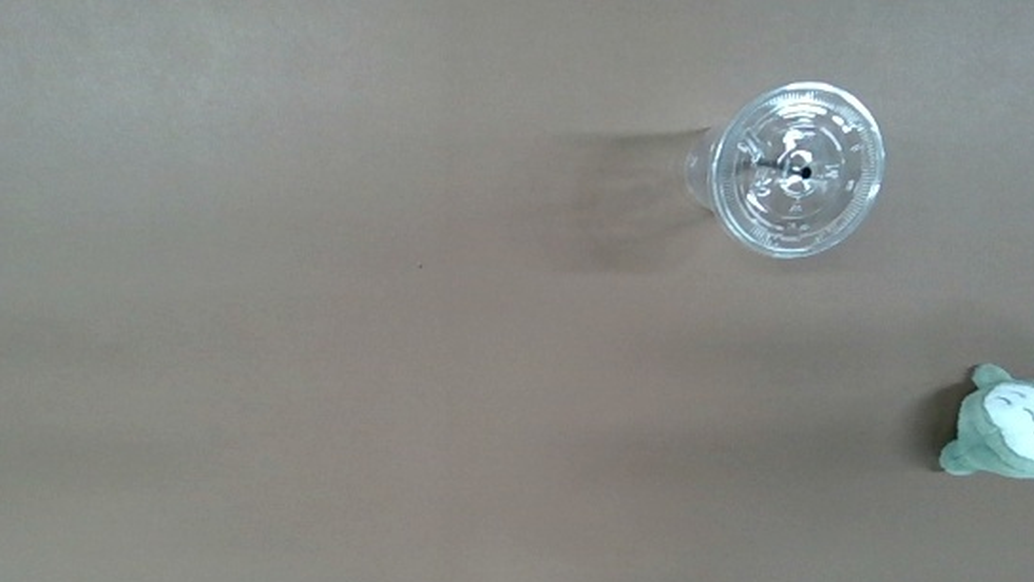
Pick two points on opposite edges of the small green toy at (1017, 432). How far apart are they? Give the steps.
Actual size ≈ 7.5 cm
Edge pixels: (1014, 475), (1022, 379)
Size in pixels = √((1022 − 1014)² + (475 − 379)²) = 96 px
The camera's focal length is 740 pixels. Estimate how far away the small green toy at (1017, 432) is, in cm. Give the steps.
Depth = focal length × actual size / size in pixels = 740 × 7.5 / 96 = 57.8 cm
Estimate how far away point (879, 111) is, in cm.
54.6
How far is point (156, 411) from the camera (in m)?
0.612
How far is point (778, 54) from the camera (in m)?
0.536
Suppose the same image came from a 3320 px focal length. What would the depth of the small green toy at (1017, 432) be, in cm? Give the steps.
Depth = focal length × actual size / size in pixels = 3320 × 7.5 / 96 = 259.4 cm
